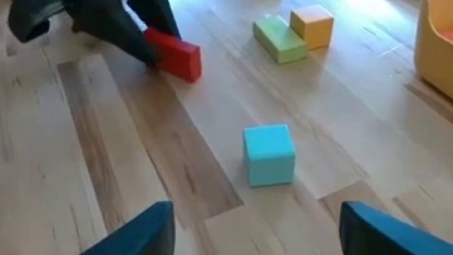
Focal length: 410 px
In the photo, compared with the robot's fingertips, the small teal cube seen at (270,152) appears higher.
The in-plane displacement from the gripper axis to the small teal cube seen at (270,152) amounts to 1.9 cm right and 3.8 cm down.
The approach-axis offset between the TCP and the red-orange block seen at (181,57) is 26.0 cm.
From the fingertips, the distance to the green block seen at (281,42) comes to 29.3 cm.
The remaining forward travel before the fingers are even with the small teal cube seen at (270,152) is 14.5 cm.
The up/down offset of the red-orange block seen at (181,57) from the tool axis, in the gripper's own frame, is 0.5 cm up.
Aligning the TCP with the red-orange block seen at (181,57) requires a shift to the left.
